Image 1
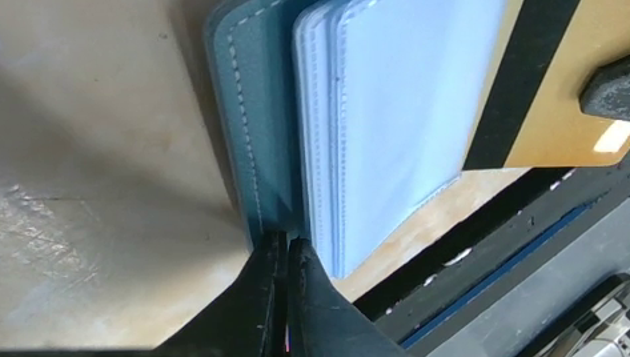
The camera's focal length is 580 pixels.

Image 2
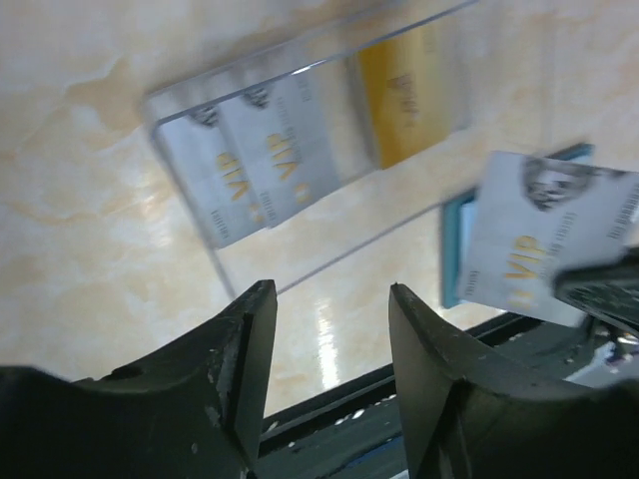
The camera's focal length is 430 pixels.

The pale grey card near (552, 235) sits one hundred sixty millimetres from the camera.
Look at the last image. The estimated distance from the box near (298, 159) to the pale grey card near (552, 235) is one hundred forty-two millimetres.
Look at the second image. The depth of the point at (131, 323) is two hundred forty-nine millimetres.
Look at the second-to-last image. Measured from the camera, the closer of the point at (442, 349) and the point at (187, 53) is the point at (187, 53).
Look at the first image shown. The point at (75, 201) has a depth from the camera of one hundred two millimetres.
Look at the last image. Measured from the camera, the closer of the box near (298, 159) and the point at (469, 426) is the point at (469, 426).
